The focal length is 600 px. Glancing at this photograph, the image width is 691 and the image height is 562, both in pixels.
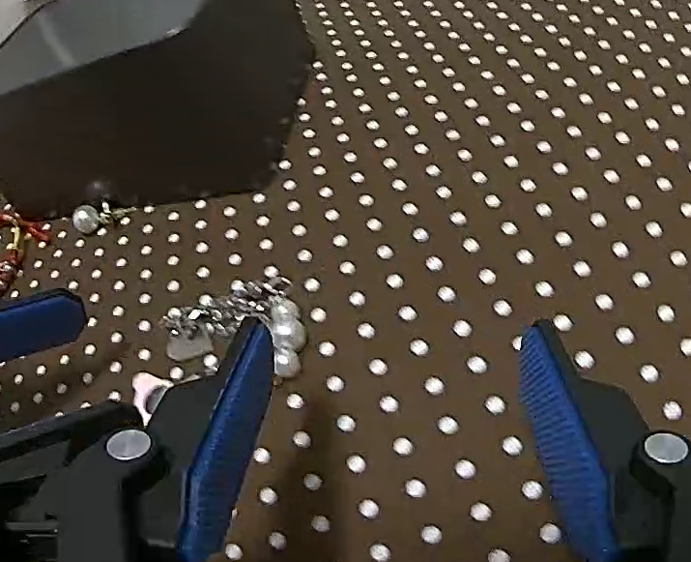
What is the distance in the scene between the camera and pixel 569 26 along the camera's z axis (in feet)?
0.70

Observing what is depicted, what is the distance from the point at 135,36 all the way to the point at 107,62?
0.042 feet

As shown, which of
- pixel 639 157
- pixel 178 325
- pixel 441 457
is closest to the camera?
pixel 441 457

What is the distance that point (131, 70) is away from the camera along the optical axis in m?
0.18

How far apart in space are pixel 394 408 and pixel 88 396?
10.3 centimetres

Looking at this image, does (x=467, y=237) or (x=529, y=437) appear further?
(x=467, y=237)

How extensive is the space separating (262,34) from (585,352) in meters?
0.16

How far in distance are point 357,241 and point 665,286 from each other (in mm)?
92

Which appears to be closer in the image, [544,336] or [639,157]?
[544,336]

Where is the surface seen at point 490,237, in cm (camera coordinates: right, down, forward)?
(4.1, -1.2, 16.7)

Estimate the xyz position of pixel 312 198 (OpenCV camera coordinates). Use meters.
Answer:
(-0.011, -0.028, 0.203)

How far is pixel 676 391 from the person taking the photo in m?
0.12

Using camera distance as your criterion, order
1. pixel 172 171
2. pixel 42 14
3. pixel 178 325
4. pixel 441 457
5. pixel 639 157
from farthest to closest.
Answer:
pixel 42 14 → pixel 172 171 → pixel 178 325 → pixel 639 157 → pixel 441 457

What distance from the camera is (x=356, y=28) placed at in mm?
265

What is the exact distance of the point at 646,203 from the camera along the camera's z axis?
15.3cm

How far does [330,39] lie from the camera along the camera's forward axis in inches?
10.51

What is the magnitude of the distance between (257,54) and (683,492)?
0.20 meters

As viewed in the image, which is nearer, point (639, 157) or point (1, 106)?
point (639, 157)

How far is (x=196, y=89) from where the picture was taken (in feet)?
0.59

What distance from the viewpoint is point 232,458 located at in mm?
92

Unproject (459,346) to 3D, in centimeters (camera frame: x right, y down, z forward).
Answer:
(2.9, 1.7, 15.1)

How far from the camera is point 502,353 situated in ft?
0.47

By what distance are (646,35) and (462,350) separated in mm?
146
